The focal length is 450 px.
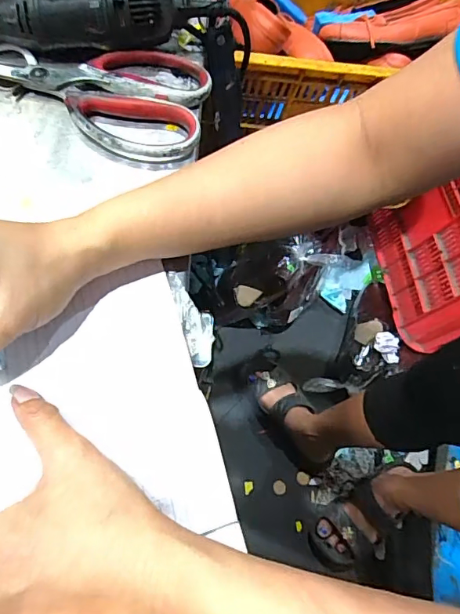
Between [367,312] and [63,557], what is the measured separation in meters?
0.99

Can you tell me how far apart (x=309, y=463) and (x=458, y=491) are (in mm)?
294

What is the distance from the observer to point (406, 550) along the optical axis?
0.95m

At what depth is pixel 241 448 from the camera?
3.184ft

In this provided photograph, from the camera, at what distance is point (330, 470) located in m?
0.98

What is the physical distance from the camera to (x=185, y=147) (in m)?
0.31

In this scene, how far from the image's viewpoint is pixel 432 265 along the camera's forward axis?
978 mm

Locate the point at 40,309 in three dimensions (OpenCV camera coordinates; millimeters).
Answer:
(-92, 0, 212)

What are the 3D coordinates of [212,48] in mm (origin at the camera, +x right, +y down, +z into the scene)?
(-15, -228, 371)

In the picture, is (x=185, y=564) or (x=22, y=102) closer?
(x=185, y=564)

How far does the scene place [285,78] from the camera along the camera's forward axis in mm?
569

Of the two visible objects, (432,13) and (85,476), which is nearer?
(85,476)

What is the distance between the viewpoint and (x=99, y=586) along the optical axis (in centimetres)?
17.5

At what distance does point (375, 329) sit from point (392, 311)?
0.07 m

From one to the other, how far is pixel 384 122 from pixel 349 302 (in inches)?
36.81

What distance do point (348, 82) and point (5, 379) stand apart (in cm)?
56.3

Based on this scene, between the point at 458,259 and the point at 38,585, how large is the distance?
937mm

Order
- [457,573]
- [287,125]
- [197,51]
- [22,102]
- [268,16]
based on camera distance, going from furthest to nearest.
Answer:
[457,573]
[268,16]
[197,51]
[22,102]
[287,125]

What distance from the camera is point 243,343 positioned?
1.08 meters

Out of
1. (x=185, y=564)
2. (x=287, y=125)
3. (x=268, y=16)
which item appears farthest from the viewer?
(x=268, y=16)

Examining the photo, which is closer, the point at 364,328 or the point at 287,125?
the point at 287,125

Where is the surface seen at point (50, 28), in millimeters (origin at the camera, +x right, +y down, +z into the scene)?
(-137, -213, 313)

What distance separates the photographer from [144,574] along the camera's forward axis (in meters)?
0.17
